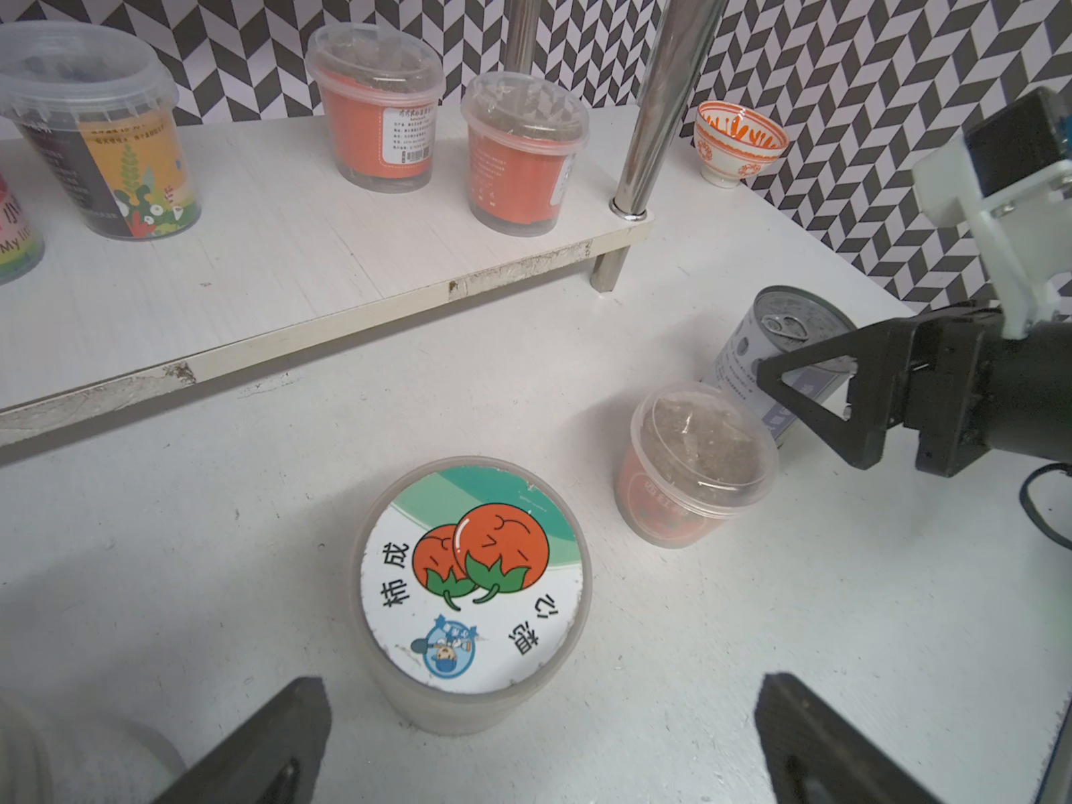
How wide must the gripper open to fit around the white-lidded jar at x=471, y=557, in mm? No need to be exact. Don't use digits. Eighty-four millimetres.
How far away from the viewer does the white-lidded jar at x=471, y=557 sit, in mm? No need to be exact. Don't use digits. One hundred fifty-six millimetres.
